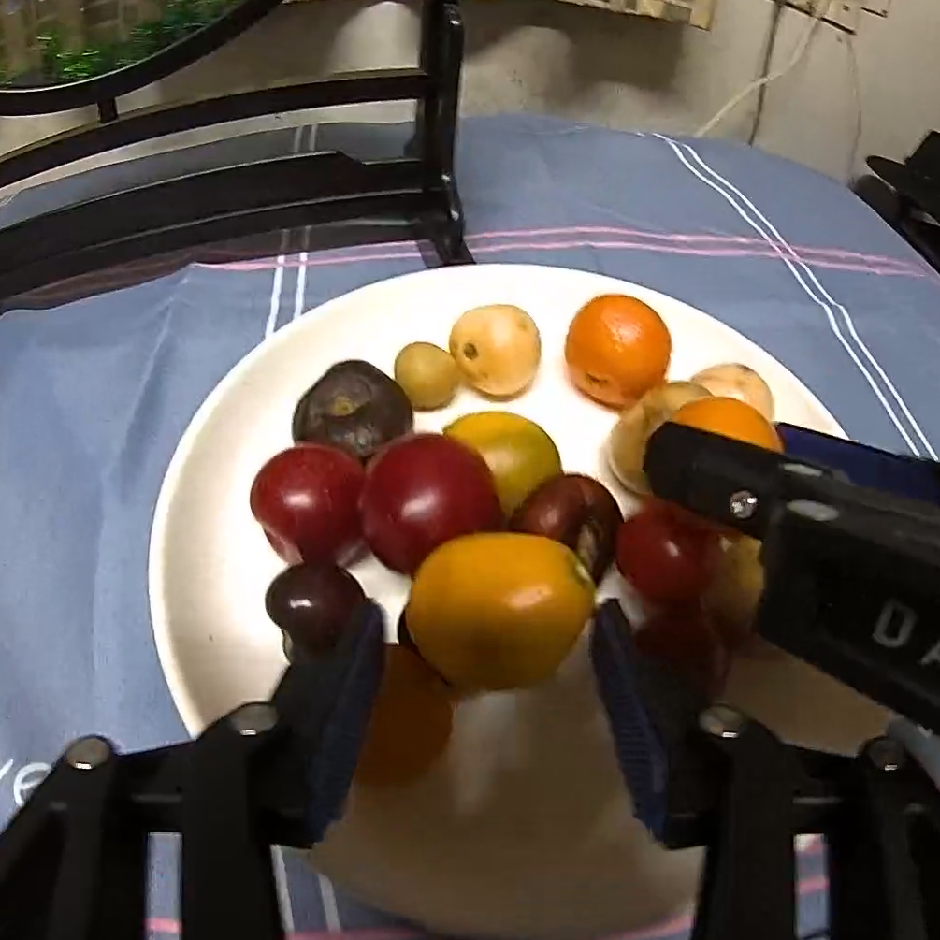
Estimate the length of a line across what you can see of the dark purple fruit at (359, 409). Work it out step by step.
Real size ≈ 4.1 cm
Edges: (304, 394), (412, 424)
Size in pixels = √((412 - 304)² + (424 - 394)²) = 112 px
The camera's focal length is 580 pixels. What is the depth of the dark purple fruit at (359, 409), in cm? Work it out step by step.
Distance from the camera = focal length · real size / size in pixels = 580 · 4.1 / 112 = 21.2 cm
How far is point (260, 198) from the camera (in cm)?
26.7
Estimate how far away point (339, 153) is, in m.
0.265
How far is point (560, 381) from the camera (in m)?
0.246
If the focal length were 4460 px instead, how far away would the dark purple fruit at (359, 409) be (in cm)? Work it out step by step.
Distance from the camera = focal length · real size / size in pixels = 4460 · 4.1 / 112 = 163.3 cm
